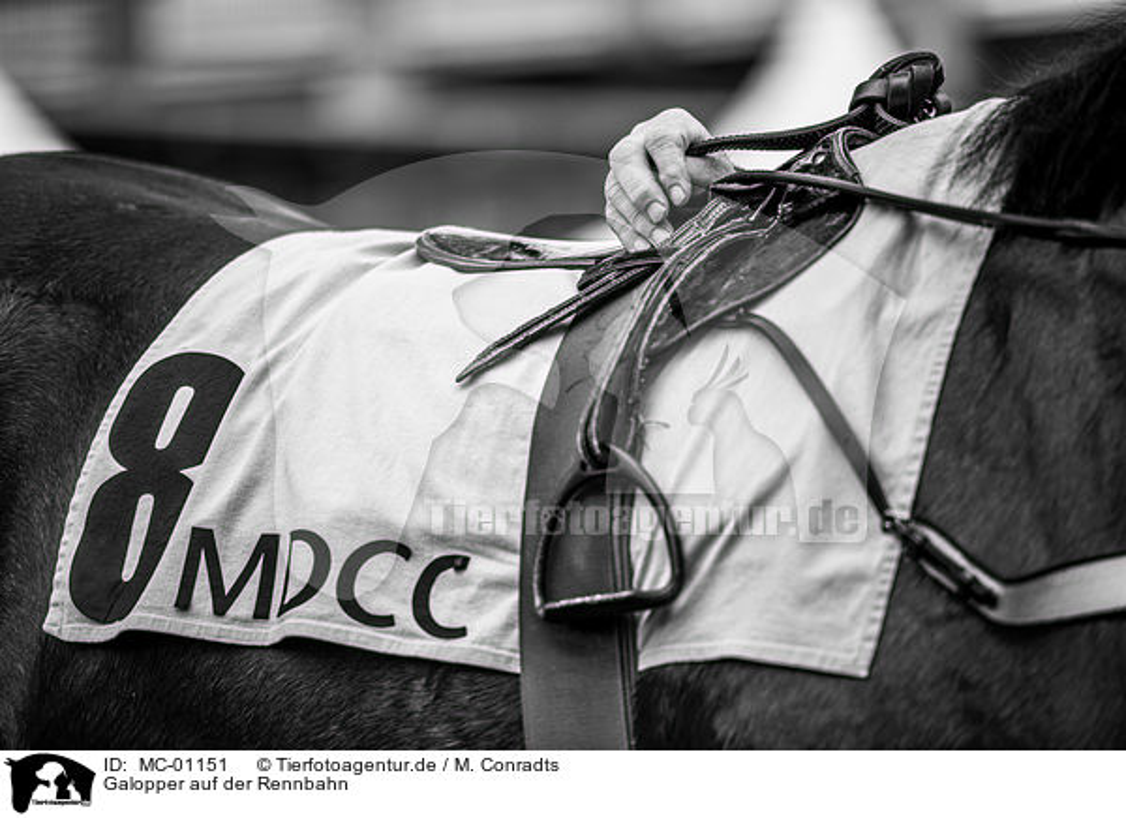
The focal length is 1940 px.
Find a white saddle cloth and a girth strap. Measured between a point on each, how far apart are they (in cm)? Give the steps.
White saddle cloth: at (458, 453), depth ≈ 151.5 cm
Girth strap: at (588, 561), depth ≈ 144.0 cm
Difference in the image plane ≈ 12.8 cm
Depth difference = 151.5 - 144.0 = 7.5 cm
Straight-line distance = √(difference in the image plane² + depth difference²) = √(12.8² + 7.5²) = 14.8 cm
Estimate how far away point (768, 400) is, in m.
1.418
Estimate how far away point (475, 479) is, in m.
1.501
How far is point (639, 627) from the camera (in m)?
1.431
